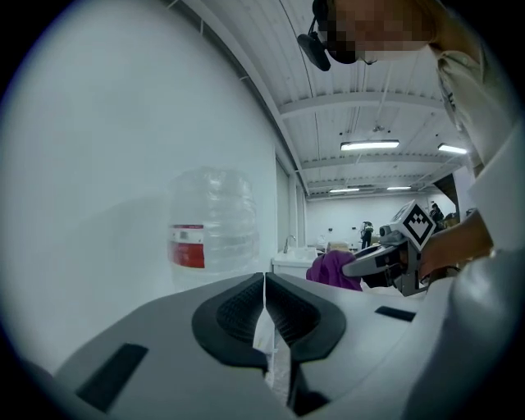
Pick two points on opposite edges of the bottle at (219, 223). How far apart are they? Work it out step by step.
Actual size ≈ 26.1 cm
Opposite edges: (168, 232), (255, 217)
Size in pixels = √((255 − 168)² + (232 − 217)²) = 88 px
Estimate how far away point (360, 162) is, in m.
2.643
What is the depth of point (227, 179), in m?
0.344
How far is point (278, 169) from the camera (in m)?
2.640
